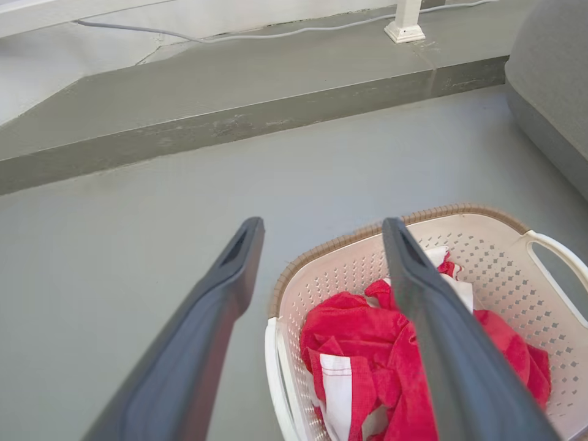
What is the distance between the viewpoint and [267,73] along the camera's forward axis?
24.37 inches

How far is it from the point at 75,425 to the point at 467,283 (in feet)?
1.732

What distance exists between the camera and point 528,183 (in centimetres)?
49.1

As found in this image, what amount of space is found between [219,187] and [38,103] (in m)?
0.463

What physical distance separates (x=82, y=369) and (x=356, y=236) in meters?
0.405

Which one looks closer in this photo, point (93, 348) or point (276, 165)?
point (93, 348)

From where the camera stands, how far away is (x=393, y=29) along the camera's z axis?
2.127 ft

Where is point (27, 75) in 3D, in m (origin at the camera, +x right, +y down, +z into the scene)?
(-0.545, -0.297, 0.603)

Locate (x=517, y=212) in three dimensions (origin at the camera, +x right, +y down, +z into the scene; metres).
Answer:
(0.369, -0.012, 0.464)

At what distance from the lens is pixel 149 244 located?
503 millimetres

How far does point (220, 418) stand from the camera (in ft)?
1.186

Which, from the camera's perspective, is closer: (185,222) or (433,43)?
(185,222)

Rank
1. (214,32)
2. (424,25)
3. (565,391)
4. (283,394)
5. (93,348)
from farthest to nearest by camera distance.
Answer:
(214,32) → (424,25) → (93,348) → (565,391) → (283,394)

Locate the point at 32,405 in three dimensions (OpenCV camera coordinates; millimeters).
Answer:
(-338, 239, 390)

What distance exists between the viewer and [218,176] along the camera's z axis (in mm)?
569

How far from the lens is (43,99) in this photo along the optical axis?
0.647 m

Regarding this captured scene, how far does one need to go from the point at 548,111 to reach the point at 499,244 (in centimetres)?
26.7

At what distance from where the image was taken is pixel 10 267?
0.507 metres

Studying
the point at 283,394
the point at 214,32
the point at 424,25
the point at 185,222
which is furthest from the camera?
the point at 214,32

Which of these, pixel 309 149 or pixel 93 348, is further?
pixel 309 149

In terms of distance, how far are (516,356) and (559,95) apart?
0.378 m

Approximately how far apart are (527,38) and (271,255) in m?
0.531

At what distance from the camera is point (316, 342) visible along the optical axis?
0.341m
